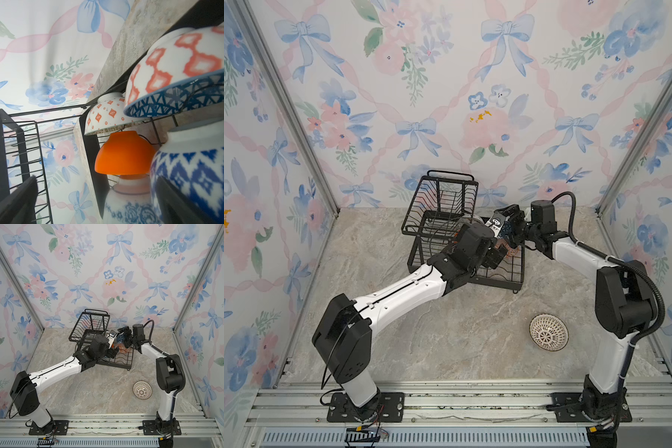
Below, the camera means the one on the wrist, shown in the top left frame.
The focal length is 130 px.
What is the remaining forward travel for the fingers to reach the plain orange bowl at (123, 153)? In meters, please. 0.075m
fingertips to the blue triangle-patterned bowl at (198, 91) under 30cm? yep
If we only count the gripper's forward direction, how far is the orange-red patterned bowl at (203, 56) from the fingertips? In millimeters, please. 17mm
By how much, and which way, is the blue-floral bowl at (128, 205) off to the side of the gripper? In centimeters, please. 4.6cm to the right
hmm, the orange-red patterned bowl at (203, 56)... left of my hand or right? right
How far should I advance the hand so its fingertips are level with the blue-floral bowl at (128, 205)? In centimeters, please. 3.7cm
